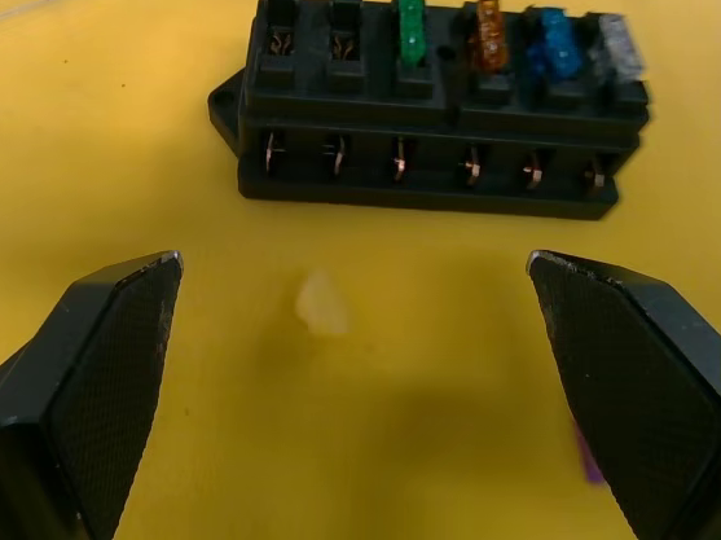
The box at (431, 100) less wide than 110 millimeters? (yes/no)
yes
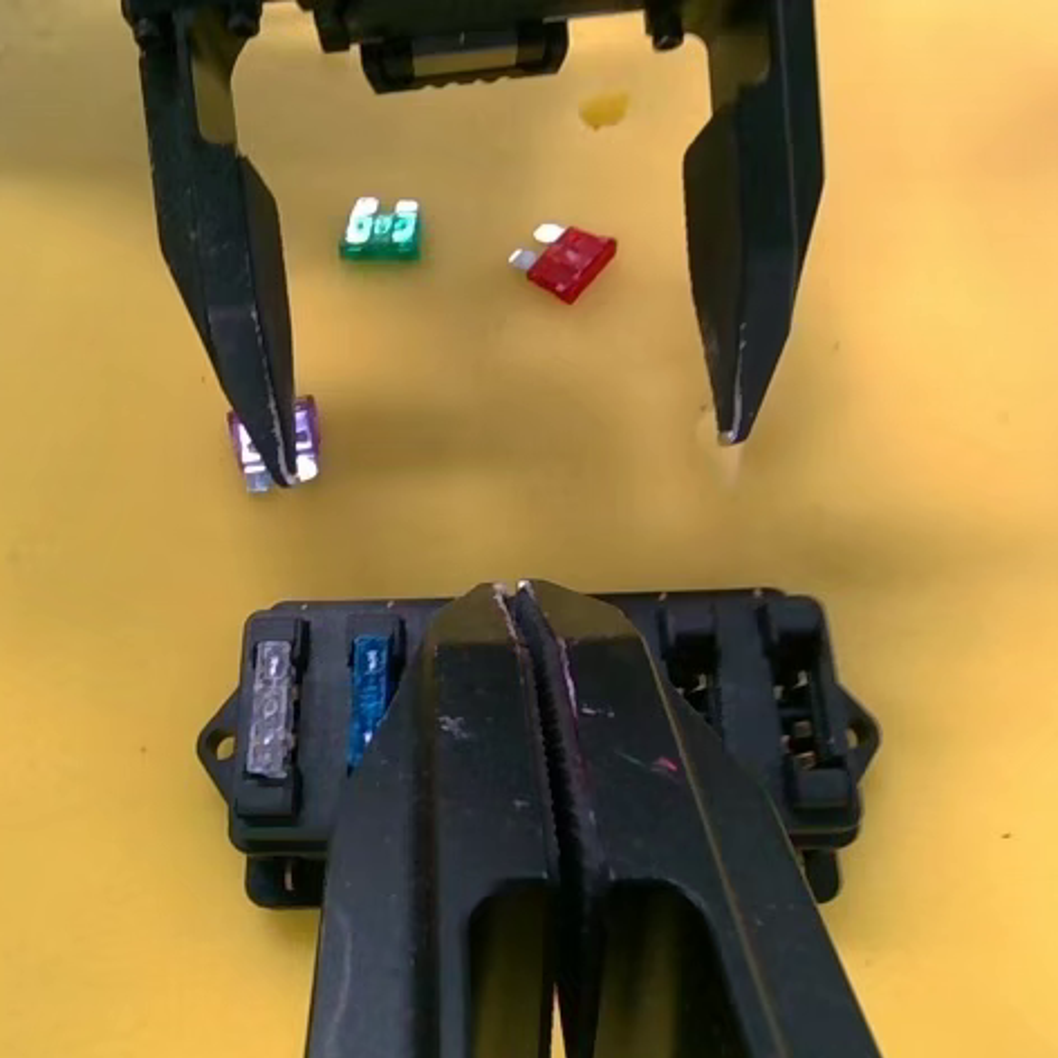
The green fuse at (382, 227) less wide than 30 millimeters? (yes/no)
yes
